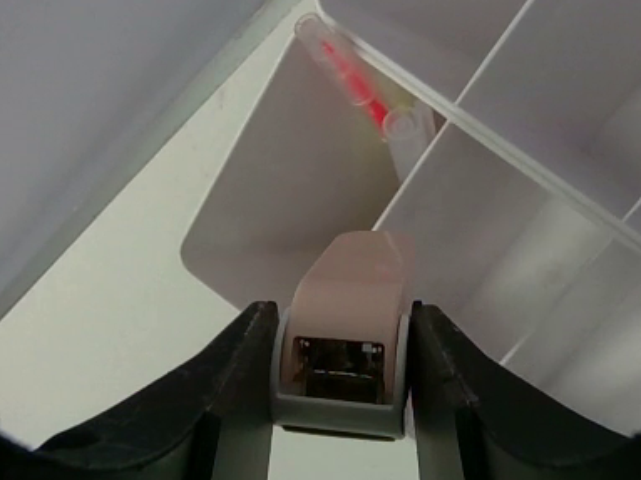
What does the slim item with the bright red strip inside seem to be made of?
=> It seems to be made of clear plastic, with something red inside it.
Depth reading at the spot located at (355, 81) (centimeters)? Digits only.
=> 19.3
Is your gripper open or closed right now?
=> It is closed around a pale pinkish object with a grey rim.
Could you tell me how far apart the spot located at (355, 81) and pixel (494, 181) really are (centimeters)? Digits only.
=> 6.4
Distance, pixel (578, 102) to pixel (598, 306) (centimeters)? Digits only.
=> 7.9
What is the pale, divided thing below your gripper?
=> It looks like a white tray or organizer split into several compartments.
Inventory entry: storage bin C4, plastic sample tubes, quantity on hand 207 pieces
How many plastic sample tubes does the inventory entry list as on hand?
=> 207 pieces
